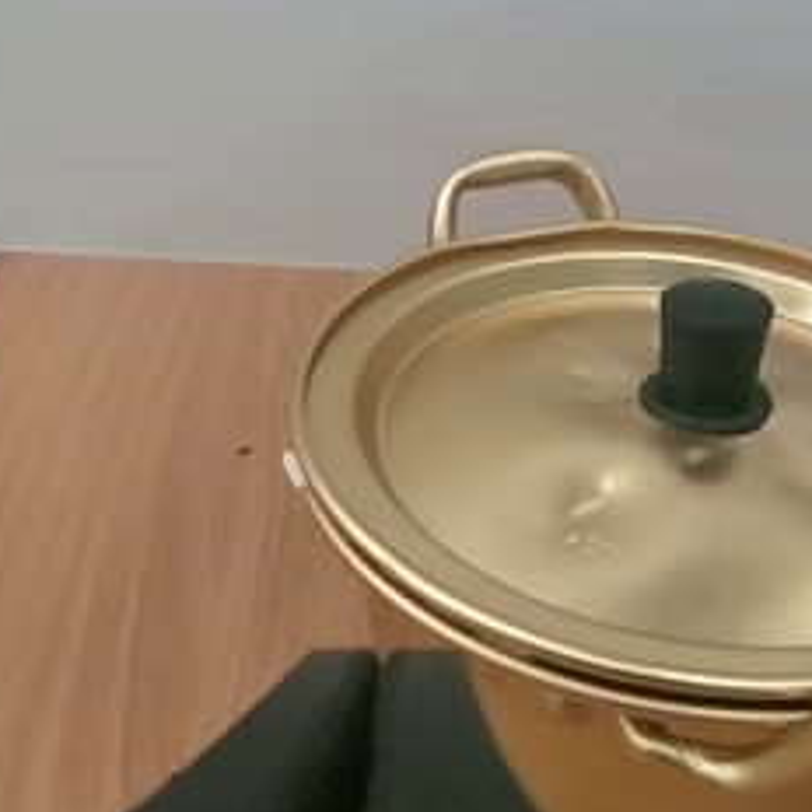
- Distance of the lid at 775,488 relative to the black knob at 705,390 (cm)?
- 2.5 cm.
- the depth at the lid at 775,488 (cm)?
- 27.2 cm.
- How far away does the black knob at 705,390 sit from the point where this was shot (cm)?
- 28.1 cm.
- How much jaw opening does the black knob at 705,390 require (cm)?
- 2.1 cm.
